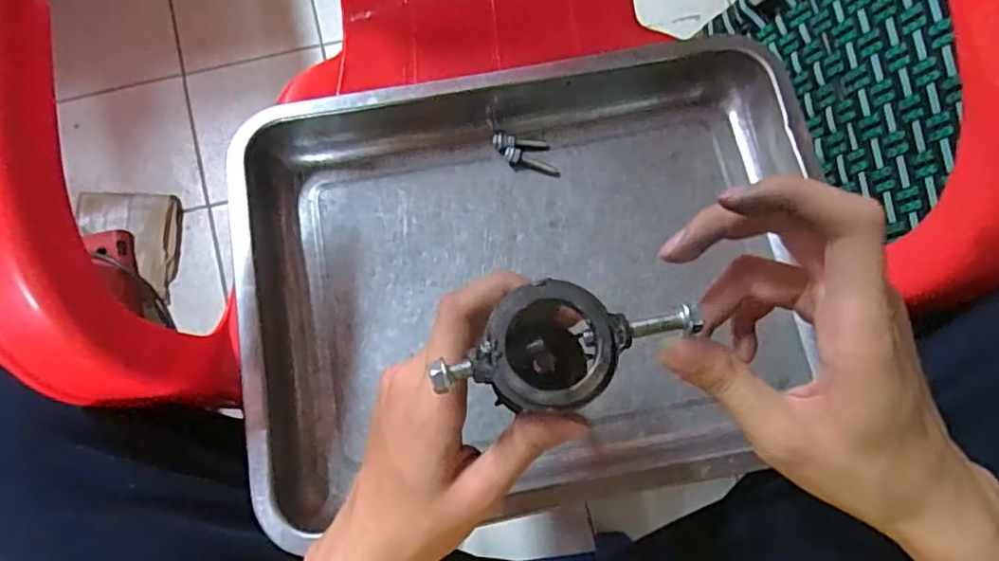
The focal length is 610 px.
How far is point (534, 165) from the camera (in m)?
0.45
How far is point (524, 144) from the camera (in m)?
0.45
